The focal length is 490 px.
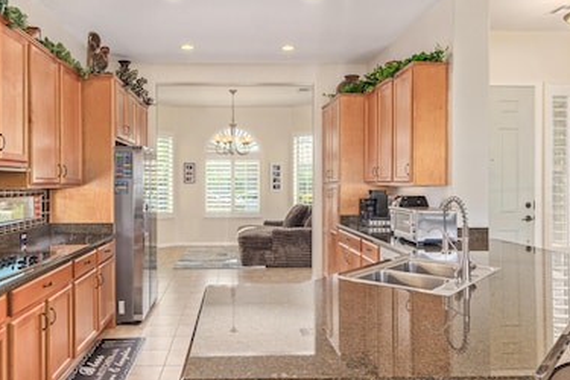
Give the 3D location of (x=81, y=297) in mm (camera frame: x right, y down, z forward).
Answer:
(-1482, 777, 3432)

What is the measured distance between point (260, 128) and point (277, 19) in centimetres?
585

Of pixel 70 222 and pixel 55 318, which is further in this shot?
pixel 70 222

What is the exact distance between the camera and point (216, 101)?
9.27m

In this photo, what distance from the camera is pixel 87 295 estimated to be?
11.7ft

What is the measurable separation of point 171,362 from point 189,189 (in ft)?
21.7

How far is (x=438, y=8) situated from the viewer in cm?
411

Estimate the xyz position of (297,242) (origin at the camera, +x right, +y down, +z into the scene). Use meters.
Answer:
(0.16, 0.79, 7.47)

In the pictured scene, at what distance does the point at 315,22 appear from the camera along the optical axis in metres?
4.49

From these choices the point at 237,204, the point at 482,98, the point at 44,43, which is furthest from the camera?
the point at 237,204

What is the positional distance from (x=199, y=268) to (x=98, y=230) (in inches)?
143

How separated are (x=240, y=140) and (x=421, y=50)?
17.7 ft

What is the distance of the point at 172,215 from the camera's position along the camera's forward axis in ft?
32.4

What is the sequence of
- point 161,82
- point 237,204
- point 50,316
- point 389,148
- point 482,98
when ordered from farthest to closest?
point 237,204
point 161,82
point 389,148
point 482,98
point 50,316

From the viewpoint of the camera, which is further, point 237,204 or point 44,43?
point 237,204

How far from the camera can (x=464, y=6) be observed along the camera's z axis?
3.84 metres

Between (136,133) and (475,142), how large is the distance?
124 inches

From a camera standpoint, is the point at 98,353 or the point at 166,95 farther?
the point at 166,95

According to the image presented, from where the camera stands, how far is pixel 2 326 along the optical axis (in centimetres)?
222

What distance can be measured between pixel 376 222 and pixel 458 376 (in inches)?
153

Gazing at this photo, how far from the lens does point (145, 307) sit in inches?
186

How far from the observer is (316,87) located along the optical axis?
626cm

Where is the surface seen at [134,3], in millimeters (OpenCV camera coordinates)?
(-1242, -1531, 3874)
